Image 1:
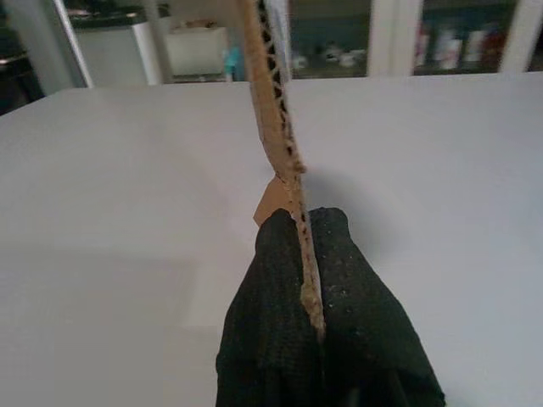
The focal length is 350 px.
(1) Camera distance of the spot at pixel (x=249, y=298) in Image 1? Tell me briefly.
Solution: Estimated at 0.066 m.
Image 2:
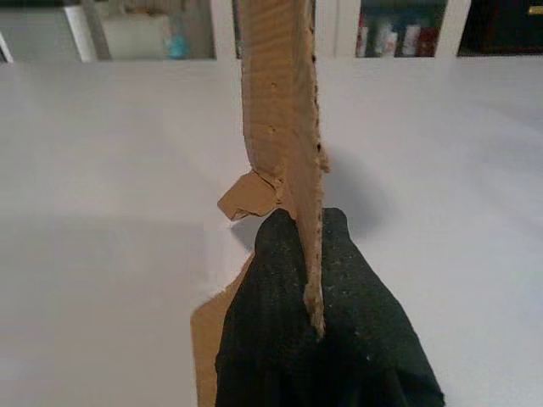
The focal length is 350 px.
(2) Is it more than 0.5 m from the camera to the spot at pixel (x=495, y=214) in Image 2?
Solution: no
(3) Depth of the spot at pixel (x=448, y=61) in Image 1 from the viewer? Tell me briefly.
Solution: Approximately 0.923 m.
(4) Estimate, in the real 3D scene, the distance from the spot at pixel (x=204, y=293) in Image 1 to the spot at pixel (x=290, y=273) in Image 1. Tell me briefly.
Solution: Roughly 0.153 m in a straight line.
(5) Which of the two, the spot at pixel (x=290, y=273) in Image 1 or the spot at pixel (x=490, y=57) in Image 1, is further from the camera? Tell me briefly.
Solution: Looks like the spot at pixel (x=490, y=57) in Image 1.
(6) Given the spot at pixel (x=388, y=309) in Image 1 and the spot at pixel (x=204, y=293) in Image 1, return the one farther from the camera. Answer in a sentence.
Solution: The more distant is the spot at pixel (x=204, y=293) in Image 1.
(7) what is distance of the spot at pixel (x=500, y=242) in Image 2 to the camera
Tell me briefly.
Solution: About 0.204 m.
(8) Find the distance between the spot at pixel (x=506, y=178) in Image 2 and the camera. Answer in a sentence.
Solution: I'd say 0.263 m.
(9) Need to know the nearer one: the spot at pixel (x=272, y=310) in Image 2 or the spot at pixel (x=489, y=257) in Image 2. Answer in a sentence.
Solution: The spot at pixel (x=272, y=310) in Image 2 is closer.
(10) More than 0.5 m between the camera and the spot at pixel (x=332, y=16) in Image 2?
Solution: yes
